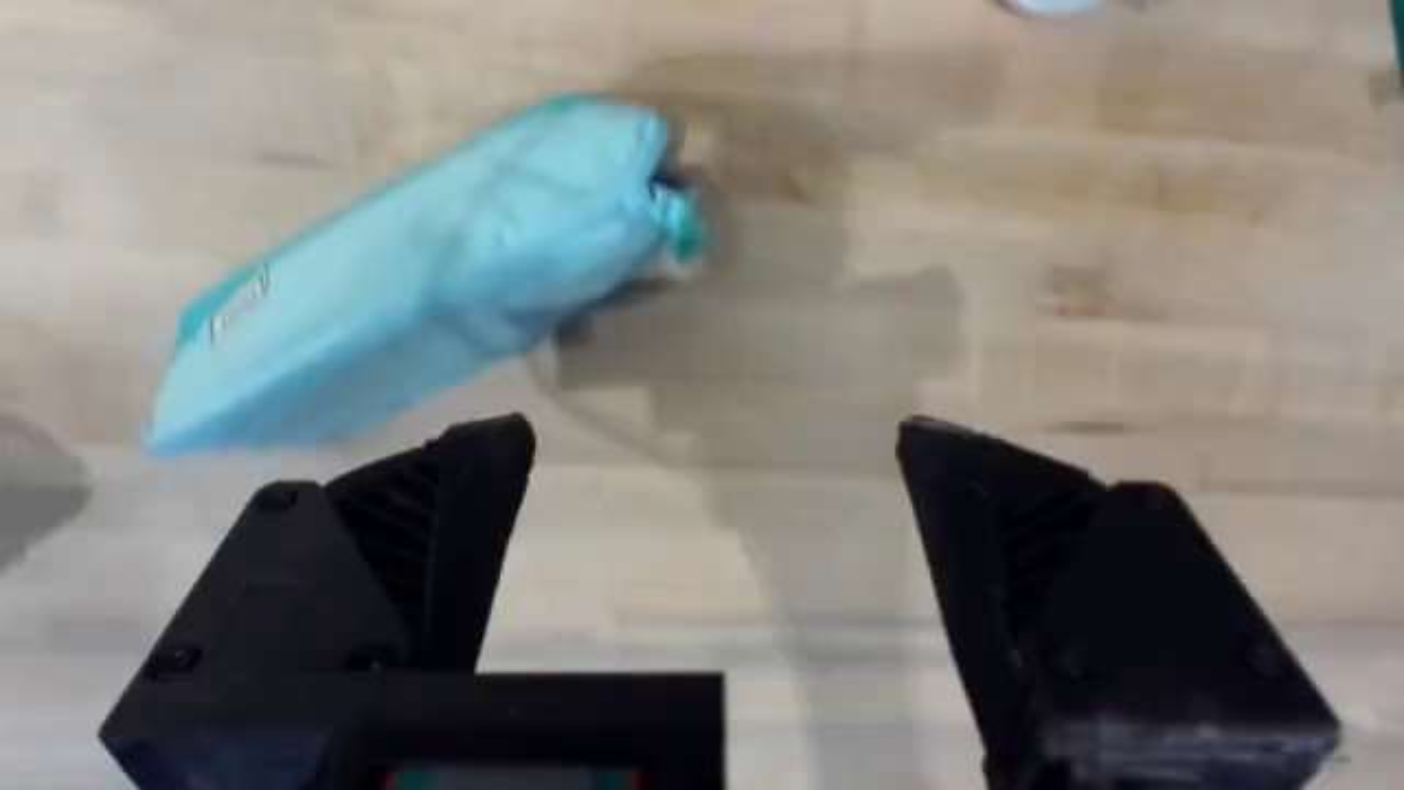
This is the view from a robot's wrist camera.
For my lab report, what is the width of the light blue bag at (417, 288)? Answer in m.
Edge to edge, the light blue bag at (417, 288) spans 0.083 meters.

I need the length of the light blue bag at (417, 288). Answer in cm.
The longest visible dimension of the light blue bag at (417, 288) is 21.1 centimeters.

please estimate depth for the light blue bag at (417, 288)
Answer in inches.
The camera sees the light blue bag at (417, 288) at a depth of 11.2 inches.

